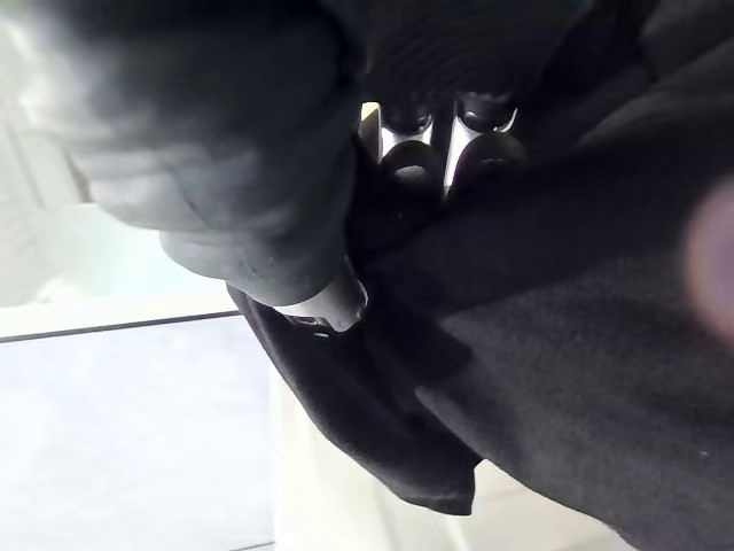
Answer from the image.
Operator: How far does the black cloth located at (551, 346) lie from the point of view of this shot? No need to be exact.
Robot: I'd say 8 cm.
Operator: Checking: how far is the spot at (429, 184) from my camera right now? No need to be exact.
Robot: That's 9 cm.
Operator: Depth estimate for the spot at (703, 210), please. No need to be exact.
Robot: 6 cm.
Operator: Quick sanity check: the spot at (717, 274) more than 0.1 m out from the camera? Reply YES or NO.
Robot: NO.
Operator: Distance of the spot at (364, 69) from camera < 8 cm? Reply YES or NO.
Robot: YES.
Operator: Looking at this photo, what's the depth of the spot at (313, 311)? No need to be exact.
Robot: Approximately 8 cm.
